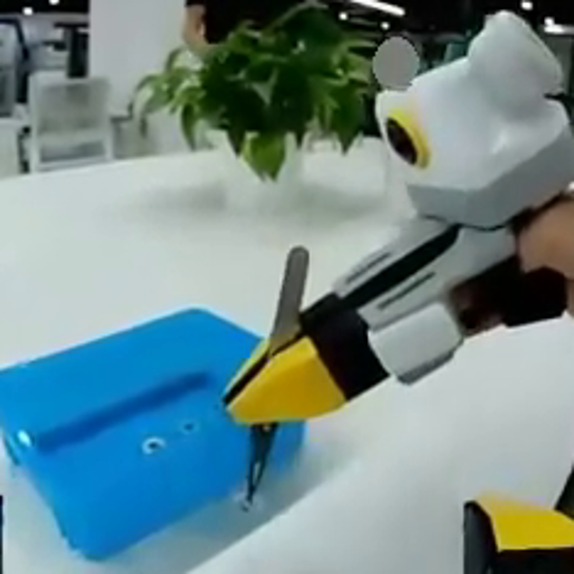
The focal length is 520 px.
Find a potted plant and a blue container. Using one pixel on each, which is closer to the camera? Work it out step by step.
Potted plant: pixel (278, 84), depth ≈ 71.6 cm
Blue container: pixel (116, 423), depth ≈ 31.5 cm
Compare the depths: 31.5 < 71.6
Answer: blue container
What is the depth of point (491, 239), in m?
0.179
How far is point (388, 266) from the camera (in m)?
0.226
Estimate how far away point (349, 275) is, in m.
0.246
